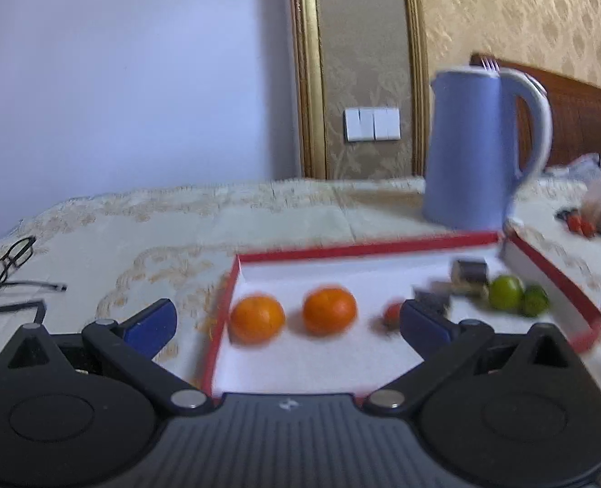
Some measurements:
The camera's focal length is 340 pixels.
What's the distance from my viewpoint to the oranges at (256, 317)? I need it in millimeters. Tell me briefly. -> Around 257 millimetres.
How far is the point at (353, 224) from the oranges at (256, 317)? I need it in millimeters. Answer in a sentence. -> They're about 277 millimetres apart.
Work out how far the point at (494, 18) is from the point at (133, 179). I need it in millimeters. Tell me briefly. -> Just about 1418 millimetres.
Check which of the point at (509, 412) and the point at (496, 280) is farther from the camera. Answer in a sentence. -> The point at (496, 280) lies farther out.
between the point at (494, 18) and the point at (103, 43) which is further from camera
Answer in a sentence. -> I'd go with the point at (494, 18).
